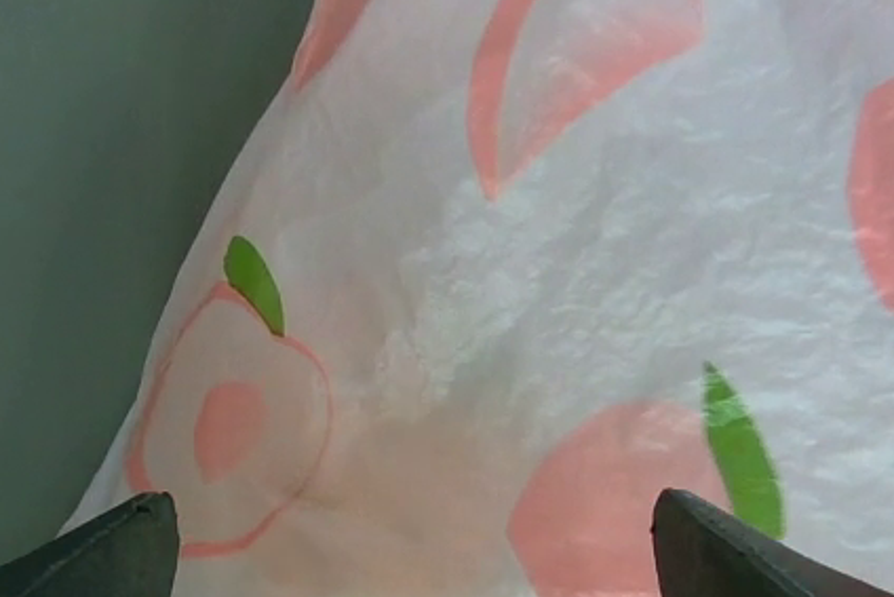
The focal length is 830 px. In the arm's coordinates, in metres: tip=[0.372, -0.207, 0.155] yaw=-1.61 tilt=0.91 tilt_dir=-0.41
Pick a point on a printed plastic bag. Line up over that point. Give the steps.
Printed plastic bag: at (608, 321)
Spot straight below the gripper: (347, 487)
Error right in the image ≈ 0.057 m
Error up in the image ≈ 0.036 m
Image right, in the arm's axes = (cos(yaw), sin(yaw)) = (cos(-1.61), sin(-1.61)) = (-0.039, -0.999)
Image up, in the arm's axes = (-sin(yaw), cos(yaw)) = (0.999, -0.039)
Move = error right * image right + error up * image up = 0.057 * (-0.039, -0.999) + 0.036 * (0.999, -0.039) = (0.034, -0.058) m
New position = tip + move = (0.372, -0.207) + (0.034, -0.058) = (0.406, -0.265) m
Distance to move = sqrt(0.034^2 + (-0.058)^2) = 0.067 m
Lined up already (within 0.02 m)? 0.067 >= 0.02, so no
